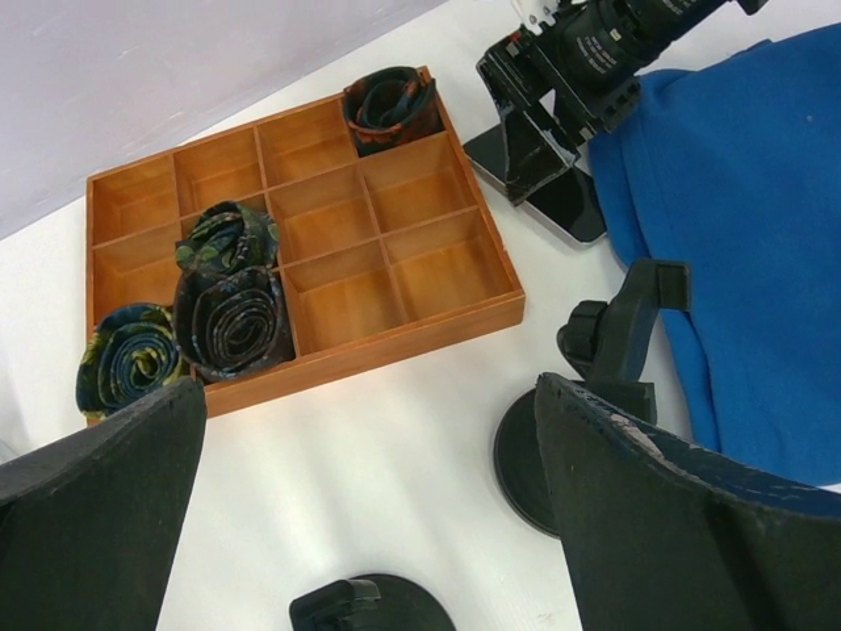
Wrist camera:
Which way is the blue cloth near (758, 167) from the fingertips, left or right, and how far? Tell me briefly.
It's 0.300m to the right.
How much further along its pointing direction must the tool tip go to reach the level of the black phone? Tell me briefly.
About 0.292m.
By how much should the gripper move forward to bring its tips level with the blue cloth near (758, 167)? Tell me briefly.
About 0.282m.
left/right distance from the fingertips to the black phone
Tell me briefly.
That's 0.159m to the right.
